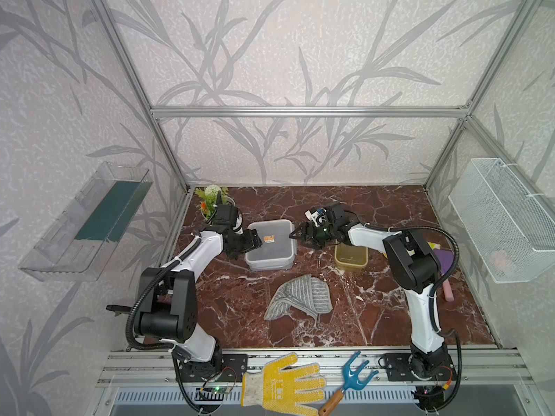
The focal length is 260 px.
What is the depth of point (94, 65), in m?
0.72
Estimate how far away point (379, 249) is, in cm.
66.3
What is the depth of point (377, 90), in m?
0.93
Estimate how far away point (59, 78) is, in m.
0.61
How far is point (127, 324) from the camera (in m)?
0.41
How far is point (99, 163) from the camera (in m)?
0.74
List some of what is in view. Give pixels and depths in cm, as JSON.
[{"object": "yellow work glove", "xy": [278, 389], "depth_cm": 71.1}]
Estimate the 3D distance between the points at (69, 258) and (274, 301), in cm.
57.4
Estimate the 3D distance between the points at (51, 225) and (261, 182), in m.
0.80
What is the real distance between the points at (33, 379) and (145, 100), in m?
0.84
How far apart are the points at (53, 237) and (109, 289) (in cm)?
25.2
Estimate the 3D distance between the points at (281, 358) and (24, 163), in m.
0.79
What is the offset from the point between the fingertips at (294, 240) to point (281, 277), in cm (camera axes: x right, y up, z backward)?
-4.7, -13.3, 2.4
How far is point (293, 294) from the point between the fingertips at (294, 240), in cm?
20.5
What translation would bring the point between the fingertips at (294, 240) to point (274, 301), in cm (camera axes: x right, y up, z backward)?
-6.7, -19.6, 10.0
